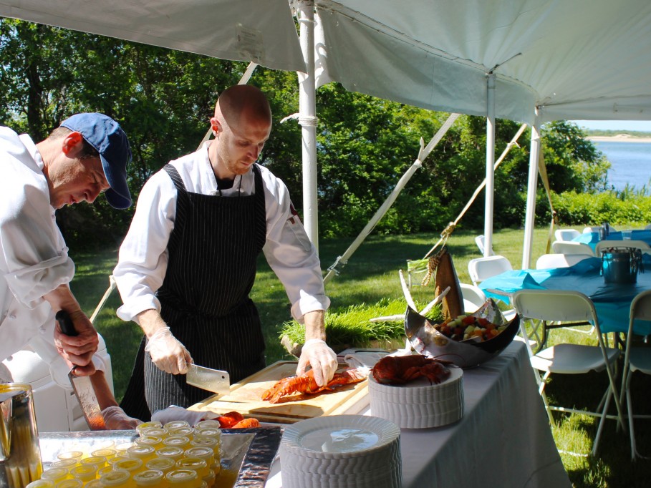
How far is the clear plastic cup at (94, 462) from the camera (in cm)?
106.3
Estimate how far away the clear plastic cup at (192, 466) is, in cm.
103.4
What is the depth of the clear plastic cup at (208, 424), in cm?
123.9
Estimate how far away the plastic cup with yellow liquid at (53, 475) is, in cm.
100.3
